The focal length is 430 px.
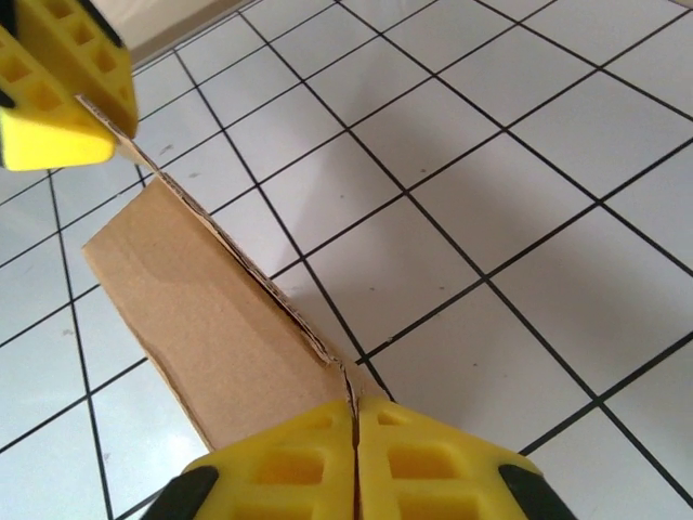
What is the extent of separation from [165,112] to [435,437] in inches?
20.71

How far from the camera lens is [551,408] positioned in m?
0.248

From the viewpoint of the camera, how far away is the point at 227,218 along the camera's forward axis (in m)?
0.389

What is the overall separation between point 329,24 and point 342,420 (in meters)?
0.524

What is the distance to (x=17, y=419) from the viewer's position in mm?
340

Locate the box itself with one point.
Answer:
(206,314)

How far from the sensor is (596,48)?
1.228 ft

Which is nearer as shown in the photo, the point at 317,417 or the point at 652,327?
the point at 317,417

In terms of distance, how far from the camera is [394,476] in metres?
0.070

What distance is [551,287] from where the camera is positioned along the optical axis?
283 millimetres

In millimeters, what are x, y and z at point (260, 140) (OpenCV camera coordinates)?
(-86, -125, 430)

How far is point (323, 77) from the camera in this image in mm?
454

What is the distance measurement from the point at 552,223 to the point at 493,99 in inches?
5.46

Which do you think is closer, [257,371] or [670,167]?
[257,371]

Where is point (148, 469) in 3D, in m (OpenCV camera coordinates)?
(-0.136, 0.142, 0.293)

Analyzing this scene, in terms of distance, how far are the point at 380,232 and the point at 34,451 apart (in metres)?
0.314

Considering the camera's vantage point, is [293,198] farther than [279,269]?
Yes

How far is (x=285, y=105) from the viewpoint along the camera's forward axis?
0.447 metres
